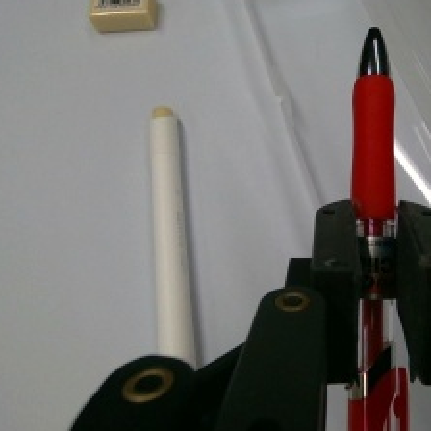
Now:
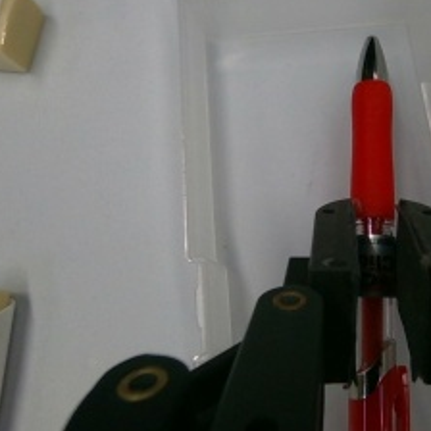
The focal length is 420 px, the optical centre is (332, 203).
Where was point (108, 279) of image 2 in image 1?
[221, 109]
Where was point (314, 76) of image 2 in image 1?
[310, 11]
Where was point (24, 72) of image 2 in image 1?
[153, 29]
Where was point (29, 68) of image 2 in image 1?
[156, 26]
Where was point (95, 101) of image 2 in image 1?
[194, 36]
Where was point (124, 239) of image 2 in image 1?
[225, 91]
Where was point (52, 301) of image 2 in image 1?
[193, 121]
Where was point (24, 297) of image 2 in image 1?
[177, 122]
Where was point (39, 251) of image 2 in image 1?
[180, 102]
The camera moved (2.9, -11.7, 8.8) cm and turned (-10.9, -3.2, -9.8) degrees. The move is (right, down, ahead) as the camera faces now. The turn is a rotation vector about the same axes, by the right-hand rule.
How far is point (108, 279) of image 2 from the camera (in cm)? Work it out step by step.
Match in image 1: (221, 109)
Lens distortion: small
With the camera's turn undone = (221, 109) rotated by (10.9, 3.2, 9.8) degrees = (265, 5)
Disparity in y = 5 − 279 = -274 px
Pixels from centre = 5 − 203 = -198 px
Depth = (focal length × move down − pixels from centre × move ahead) ÷ disparity = (420 × (-11.7) − (-198) × 8.8) ÷ (-274) = (-4914 − (-1742.4)) ÷ (-274) = -3171.6 ÷ (-274) = 11.6 cm
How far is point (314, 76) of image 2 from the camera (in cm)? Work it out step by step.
Match in image 1: (310, 11)
Lens distortion: small
With the camera's turn undone = (310, 11) rotated by (10.9, 3.2, 9.8) degrees = (376, -95)
Disparity in y = -95 − 76 = -171 px
Pixels from centre = -95 − 203 = -298 px
Depth = (focal length × move down − pixels from centre × move ahead) ÷ disparity = (420 × (-11.7) − (-298) × 8.8) ÷ (-171) = (-4914 − (-2622.4)) ÷ (-171) = -2291.6 ÷ (-171) = 13.4 cm
